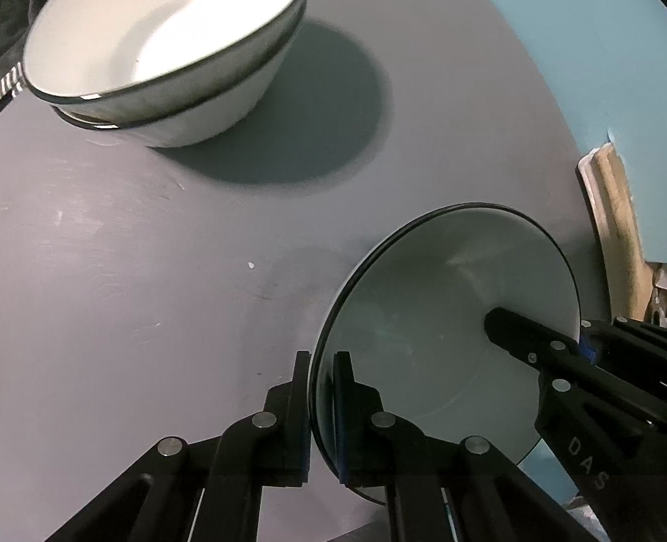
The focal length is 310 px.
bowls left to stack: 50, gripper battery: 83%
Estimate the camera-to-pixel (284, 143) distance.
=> About 13.7 centimeters.
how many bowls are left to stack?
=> there are 50 bowls left to stack.
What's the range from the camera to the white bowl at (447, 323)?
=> 13.4 centimeters from the camera.
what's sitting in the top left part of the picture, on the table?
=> it's a stack of white bowls with dark rims.
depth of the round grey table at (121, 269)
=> Roughly 12.3 centimeters.
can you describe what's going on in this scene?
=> black gripper jaws are around the rim of a white, dark-rimmed bowl that's tipped toward the camera. more bowls like it are stacked at the upper left of a grey table, and there's a light blue surface beyond the table's edge.
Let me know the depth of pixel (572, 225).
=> 17.7 centimeters.
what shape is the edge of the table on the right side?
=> it's curved, like part of a circle.
